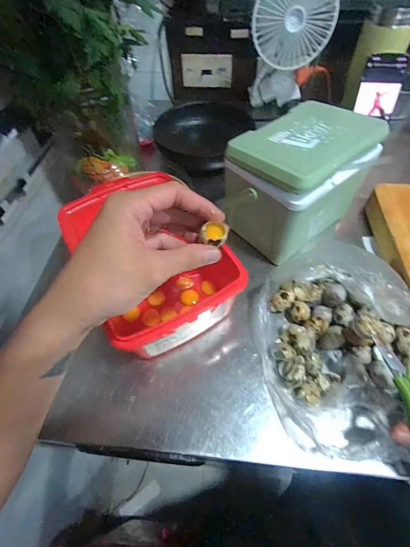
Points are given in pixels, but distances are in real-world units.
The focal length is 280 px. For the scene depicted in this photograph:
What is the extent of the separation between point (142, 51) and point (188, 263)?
2.194 feet

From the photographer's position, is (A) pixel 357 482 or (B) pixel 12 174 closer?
(B) pixel 12 174

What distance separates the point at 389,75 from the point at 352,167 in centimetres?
32.4

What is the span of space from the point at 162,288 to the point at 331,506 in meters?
0.518

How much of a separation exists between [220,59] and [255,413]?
750mm

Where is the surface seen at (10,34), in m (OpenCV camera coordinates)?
(-0.234, -0.287, 0.341)

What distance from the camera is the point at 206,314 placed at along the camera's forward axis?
37.1 cm

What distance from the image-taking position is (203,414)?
31.3 cm

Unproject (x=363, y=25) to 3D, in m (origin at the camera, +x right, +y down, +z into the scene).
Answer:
(0.284, -0.445, 0.507)

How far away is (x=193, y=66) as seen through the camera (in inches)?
26.45

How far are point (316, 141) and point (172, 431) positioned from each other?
0.370 meters

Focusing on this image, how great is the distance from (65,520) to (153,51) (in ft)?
3.571

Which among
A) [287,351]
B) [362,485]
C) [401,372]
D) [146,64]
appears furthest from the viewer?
[146,64]

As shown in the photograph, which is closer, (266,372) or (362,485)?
(266,372)

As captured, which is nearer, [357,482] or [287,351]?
[287,351]

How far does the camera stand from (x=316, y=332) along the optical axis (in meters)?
0.336

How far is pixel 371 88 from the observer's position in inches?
20.60

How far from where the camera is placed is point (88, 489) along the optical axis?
28.68 inches

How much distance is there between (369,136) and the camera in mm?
337

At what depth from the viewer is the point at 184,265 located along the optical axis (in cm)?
22.1

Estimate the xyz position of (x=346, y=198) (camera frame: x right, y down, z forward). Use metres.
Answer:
(0.210, -0.111, 0.420)

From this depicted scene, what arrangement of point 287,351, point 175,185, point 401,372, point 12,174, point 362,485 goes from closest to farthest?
point 175,185 → point 401,372 → point 287,351 → point 12,174 → point 362,485

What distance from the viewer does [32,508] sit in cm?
50.8
